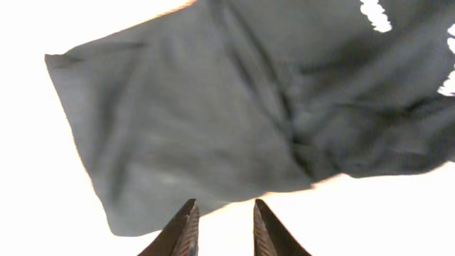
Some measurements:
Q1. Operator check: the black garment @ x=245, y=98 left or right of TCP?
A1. right

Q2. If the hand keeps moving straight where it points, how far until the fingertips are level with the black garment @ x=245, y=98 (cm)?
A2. around 12.5 cm

